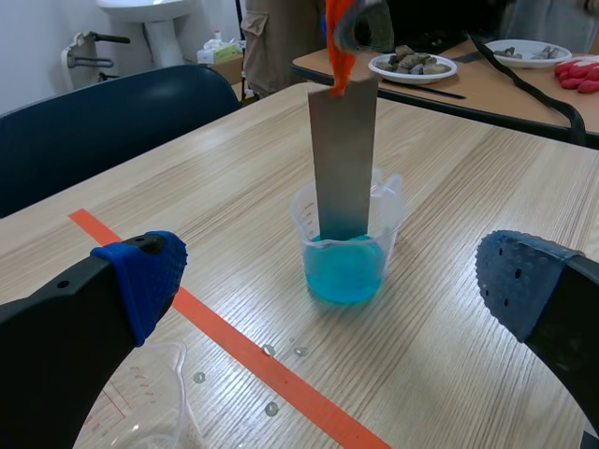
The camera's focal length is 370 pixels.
the point at column 312, row 405 camera distance: 26.6 cm
additional distance the point at column 494, row 336 beyond the point at column 581, row 283: 22.9 cm
farthest of the point at column 368, row 157 and the point at column 130, row 20: the point at column 130, row 20
closer: the point at column 117, row 159 or the point at column 298, row 335: the point at column 298, row 335
point-to-point distance the point at column 117, row 159–the point at column 368, row 157: 50.8 cm
